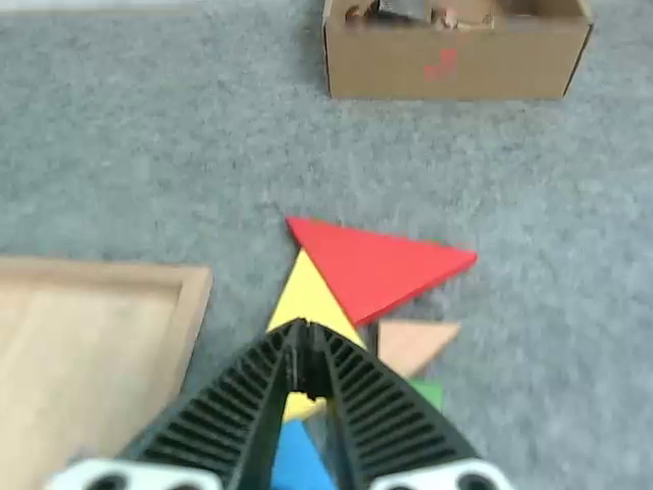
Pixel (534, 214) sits 221 mm from the camera.
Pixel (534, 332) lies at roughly 191 mm from the camera.
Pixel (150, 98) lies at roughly 272 mm from the camera.
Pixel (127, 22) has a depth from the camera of 324 mm.
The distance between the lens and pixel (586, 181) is 231 mm.
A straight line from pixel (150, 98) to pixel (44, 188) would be 78 mm long.
